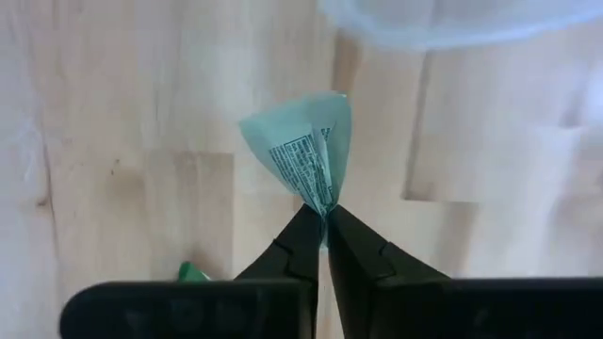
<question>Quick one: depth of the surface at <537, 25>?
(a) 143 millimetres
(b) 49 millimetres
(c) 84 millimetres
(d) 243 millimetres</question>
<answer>a</answer>
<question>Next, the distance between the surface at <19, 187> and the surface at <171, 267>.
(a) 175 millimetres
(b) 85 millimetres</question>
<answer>b</answer>
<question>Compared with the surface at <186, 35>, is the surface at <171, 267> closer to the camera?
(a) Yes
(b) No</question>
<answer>b</answer>
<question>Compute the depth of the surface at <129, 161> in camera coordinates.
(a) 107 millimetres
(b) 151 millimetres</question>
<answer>b</answer>
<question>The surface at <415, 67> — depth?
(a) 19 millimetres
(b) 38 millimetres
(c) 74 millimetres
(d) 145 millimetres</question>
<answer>d</answer>
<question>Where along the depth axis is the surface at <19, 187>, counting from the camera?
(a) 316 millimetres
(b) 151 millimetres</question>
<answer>b</answer>
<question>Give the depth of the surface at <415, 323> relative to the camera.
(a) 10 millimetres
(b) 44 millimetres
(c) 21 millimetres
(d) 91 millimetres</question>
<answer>b</answer>
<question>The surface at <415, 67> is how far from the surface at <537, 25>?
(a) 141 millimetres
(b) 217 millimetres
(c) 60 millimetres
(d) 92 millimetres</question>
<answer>c</answer>
